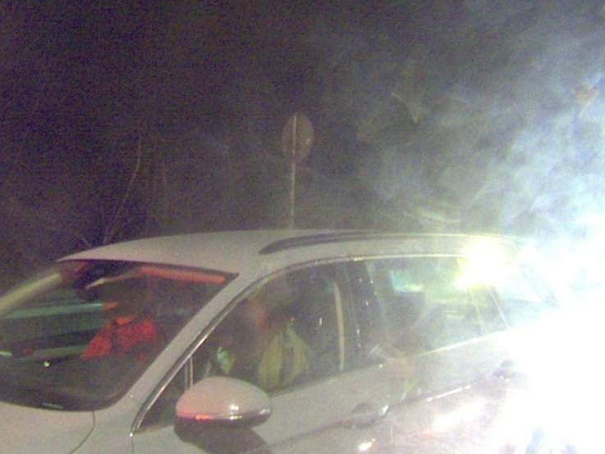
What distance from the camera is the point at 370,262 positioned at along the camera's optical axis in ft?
10.8

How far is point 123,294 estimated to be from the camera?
321 centimetres

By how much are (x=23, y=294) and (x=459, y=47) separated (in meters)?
24.7

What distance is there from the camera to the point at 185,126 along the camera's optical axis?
1786 cm

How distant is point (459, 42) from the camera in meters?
26.5

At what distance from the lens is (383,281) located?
365 centimetres

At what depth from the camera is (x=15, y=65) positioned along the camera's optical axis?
16118 mm

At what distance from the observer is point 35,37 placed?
52.8ft

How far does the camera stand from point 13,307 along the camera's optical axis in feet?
11.2

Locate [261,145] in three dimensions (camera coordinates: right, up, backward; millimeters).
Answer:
(-1250, 2272, -23612)

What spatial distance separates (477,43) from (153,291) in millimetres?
23635

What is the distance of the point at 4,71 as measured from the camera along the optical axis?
16.1m

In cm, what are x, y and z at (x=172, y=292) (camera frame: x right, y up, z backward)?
(-54, -26, -335)

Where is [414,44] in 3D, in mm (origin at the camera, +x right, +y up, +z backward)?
(3768, 6063, -28918)
